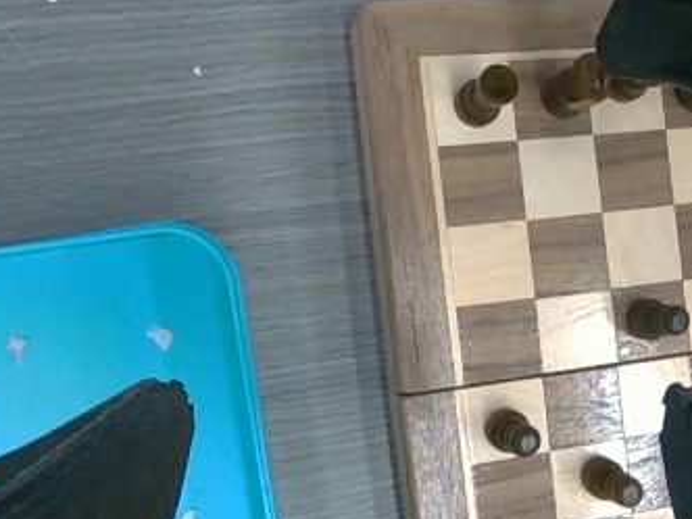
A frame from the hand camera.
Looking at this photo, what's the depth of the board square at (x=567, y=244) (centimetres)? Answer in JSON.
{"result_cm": 31.0}
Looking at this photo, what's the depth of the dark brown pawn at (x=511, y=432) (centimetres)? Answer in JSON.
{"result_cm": 29.7}
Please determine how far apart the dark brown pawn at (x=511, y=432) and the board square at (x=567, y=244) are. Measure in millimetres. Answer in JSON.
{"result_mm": 73}
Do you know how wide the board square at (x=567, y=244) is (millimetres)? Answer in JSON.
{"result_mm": 29}
